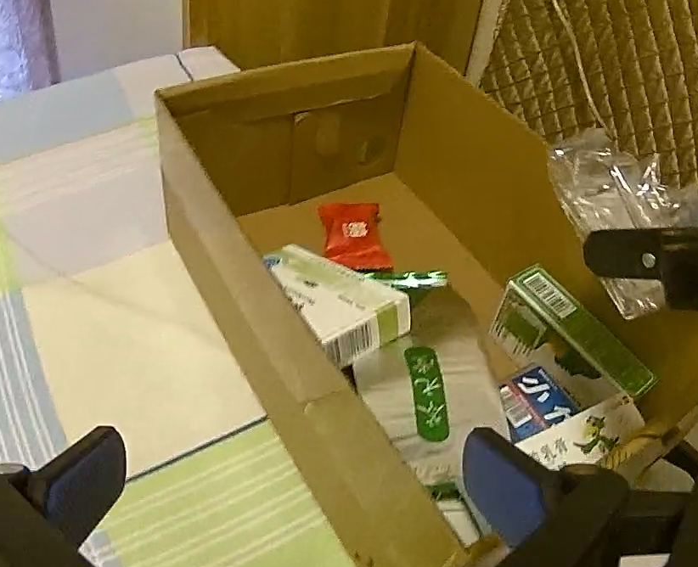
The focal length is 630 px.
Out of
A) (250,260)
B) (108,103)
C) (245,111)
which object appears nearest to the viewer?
(250,260)

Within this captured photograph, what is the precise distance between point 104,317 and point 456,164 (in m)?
0.283

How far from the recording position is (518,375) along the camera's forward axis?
379 mm

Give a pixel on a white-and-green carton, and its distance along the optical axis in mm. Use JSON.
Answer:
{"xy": [339, 298], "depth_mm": 368}

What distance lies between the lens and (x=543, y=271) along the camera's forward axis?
0.412 m

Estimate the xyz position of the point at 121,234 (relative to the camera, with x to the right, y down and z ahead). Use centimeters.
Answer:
(-17.5, -3.8, 46.6)

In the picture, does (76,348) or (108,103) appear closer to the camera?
(76,348)

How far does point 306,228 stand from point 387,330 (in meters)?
0.162

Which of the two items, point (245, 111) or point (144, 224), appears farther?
point (144, 224)

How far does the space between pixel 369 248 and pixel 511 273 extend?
107 millimetres

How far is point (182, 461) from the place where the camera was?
13.80 inches

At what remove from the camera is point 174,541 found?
1.037ft

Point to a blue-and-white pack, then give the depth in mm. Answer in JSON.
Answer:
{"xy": [543, 404], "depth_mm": 362}

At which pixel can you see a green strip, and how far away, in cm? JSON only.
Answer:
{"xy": [428, 395], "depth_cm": 33.6}

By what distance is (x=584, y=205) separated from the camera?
243 mm

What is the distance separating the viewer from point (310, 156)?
0.487 m

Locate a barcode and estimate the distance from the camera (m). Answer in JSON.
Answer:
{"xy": [546, 290], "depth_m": 0.400}

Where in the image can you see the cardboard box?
[224, 251]

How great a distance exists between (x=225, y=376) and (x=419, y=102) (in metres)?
0.261

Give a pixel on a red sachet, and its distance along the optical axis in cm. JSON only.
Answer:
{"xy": [351, 230], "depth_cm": 47.6}

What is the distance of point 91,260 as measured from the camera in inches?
17.54

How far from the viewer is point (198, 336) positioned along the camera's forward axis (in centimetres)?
41.3

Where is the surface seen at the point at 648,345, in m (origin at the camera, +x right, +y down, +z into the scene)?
(0.185, 0.037, 0.360)
